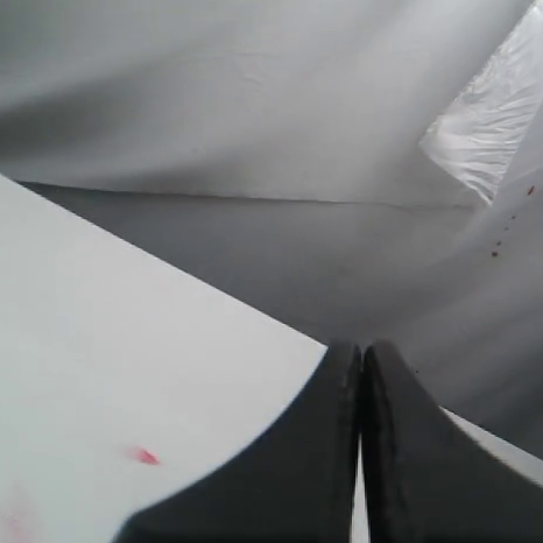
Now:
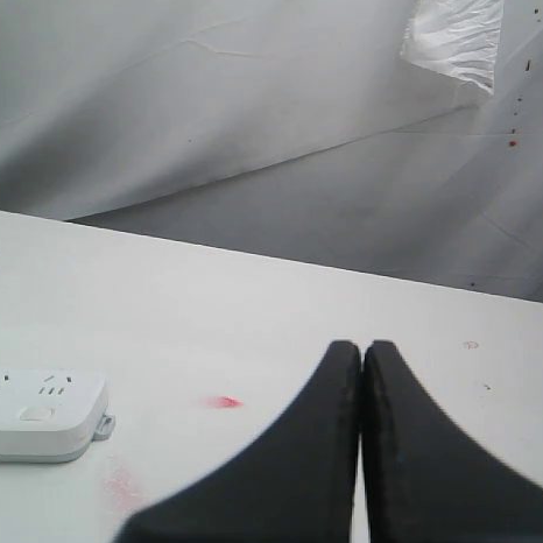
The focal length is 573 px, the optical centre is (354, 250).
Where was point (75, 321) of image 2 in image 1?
[22, 317]
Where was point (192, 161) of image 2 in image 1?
[189, 171]
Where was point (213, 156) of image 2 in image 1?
[211, 173]
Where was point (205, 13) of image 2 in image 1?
[249, 41]
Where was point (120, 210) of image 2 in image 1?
[100, 192]
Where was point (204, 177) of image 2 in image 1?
[195, 189]
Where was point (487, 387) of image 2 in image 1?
hidden
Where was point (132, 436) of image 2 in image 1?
[42, 469]
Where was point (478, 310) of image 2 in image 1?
hidden
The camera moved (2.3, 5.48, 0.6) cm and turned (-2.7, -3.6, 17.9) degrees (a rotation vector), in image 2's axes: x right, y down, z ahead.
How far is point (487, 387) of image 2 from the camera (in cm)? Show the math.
Same point in image 1: hidden, so can't triangulate
Depth by eye ≈ 53.2 cm
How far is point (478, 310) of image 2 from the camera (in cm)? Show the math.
Same point in image 1: hidden, so can't triangulate
Depth by eye ≈ 67.4 cm
